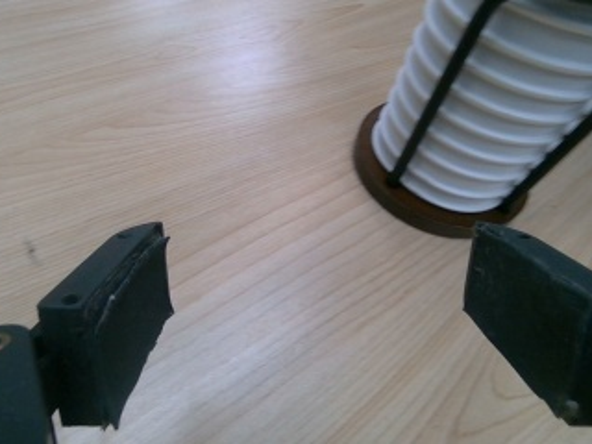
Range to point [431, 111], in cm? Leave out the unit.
18.3
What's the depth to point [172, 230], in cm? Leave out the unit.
20.1
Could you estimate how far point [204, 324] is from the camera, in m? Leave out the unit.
0.176
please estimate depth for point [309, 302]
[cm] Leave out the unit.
19.1
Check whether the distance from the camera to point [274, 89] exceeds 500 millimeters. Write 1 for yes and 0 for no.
0
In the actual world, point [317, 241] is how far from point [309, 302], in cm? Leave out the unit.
3.5
